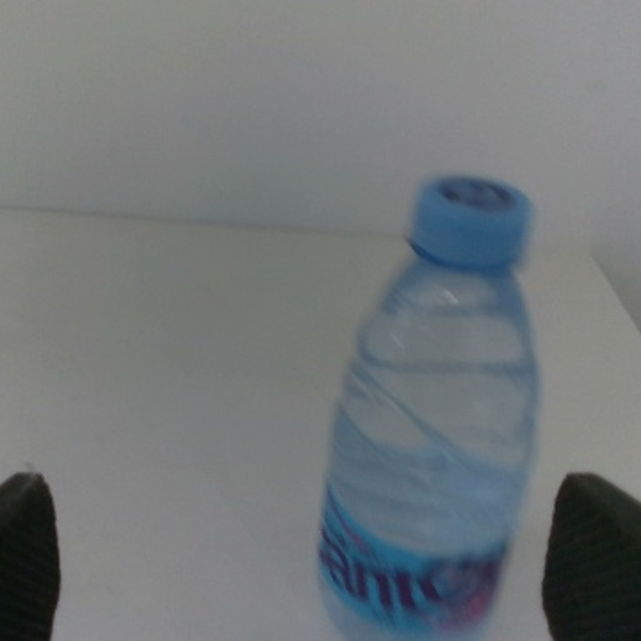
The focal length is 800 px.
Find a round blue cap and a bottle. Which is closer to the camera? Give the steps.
Round blue cap: pixel (470, 212), depth ≈ 21.0 cm
Bottle: pixel (431, 433), depth ≈ 23.8 cm
Depths: 21.0 < 23.8
Answer: round blue cap
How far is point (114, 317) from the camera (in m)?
0.473
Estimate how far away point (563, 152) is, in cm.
54.4
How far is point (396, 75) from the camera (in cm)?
52.4
